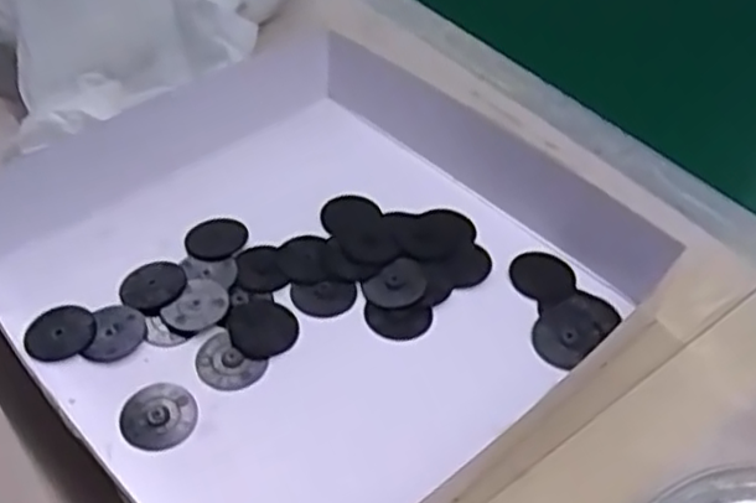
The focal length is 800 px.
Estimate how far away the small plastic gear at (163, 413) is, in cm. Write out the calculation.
Endpoints: (119, 416), (198, 416)
Actual span: about 2.8 cm
Span in pixels = 198 - 119 = 79 px
Distance from the camera = focal length * actual span / span in pixels = 800 * 2.8 / 79 = 28.4 cm
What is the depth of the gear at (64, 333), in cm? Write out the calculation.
Endpoints: (24, 333), (95, 333)
Actual span: about 2.8 cm
Span in pixels = 95 - 24 = 71 px
Distance from the camera = focal length * actual span / span in pixels = 800 * 2.8 / 71 = 31.5 cm
